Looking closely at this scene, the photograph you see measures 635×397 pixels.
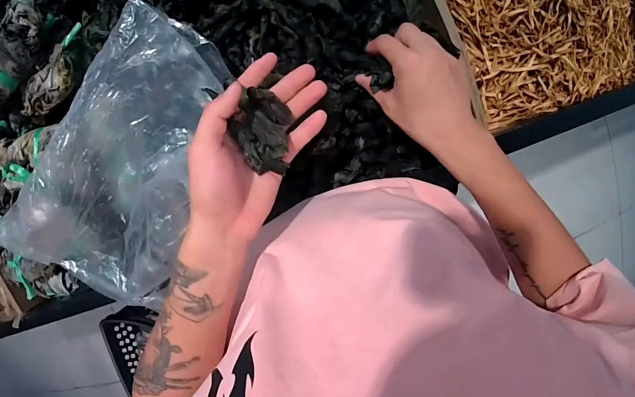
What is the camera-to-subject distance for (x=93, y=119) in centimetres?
30.9

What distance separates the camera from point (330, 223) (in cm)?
33.5

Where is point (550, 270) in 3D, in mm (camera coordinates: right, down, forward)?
(235, 66, 308)

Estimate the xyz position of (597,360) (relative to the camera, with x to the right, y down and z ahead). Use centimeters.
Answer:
(16.8, 8.8, 15.3)

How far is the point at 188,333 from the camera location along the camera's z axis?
11.71 inches

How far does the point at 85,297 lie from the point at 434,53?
1.925 ft

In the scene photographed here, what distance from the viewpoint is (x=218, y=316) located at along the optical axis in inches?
11.81

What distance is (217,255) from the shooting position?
0.277m

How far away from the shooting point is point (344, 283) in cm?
26.5

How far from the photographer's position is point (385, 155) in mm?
460

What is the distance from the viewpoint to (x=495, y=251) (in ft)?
1.333

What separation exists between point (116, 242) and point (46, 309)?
0.918 ft

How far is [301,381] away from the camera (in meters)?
0.197

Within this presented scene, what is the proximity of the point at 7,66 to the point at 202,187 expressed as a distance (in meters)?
0.310

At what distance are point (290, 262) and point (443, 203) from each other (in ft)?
0.717

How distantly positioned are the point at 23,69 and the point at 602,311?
0.628 m

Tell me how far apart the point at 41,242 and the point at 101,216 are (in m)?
0.102

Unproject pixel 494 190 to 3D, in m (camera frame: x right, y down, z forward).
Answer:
(0.164, -0.010, 0.313)
